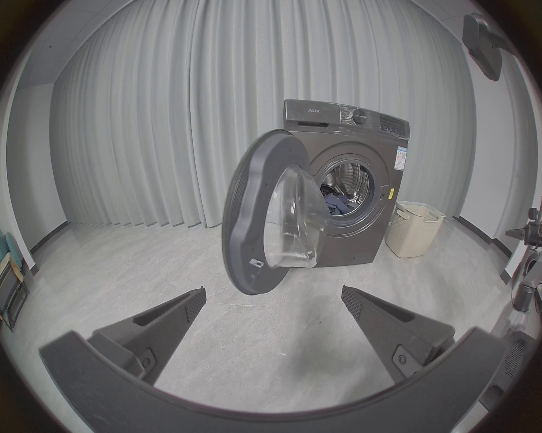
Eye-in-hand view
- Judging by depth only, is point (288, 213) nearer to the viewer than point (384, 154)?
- Yep
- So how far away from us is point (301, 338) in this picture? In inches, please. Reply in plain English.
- The camera is 18.9 inches from point (301, 338).
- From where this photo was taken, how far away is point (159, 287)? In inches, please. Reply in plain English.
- It's about 26.5 inches away.
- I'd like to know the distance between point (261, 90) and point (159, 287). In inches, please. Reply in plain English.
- Around 57.0 inches, point to point.
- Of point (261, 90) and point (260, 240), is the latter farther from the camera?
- Nope
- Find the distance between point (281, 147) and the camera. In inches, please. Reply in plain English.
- Roughly 10.9 inches.
